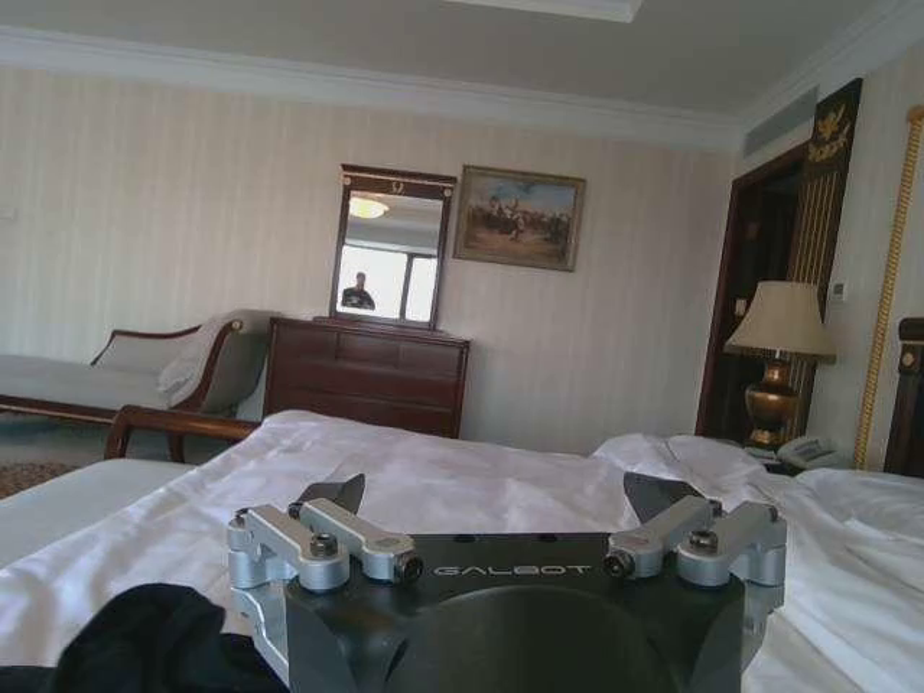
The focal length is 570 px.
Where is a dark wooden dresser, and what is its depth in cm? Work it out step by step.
Pixel: (370, 374)
Opposite edges: (268, 363), (463, 387)
Size in pixels = √((463 − 268)² + (387 − 363)²) = 196 px
True size ≈ 112.5 cm
Depth = focal length × true size ÷ size in pixels = 570 × 112.5 ÷ 196 = 327.2 cm
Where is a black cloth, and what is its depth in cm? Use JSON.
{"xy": [155, 641], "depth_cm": 44.2}
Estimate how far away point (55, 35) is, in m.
3.529
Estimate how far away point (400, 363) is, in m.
3.261
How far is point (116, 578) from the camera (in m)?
0.725
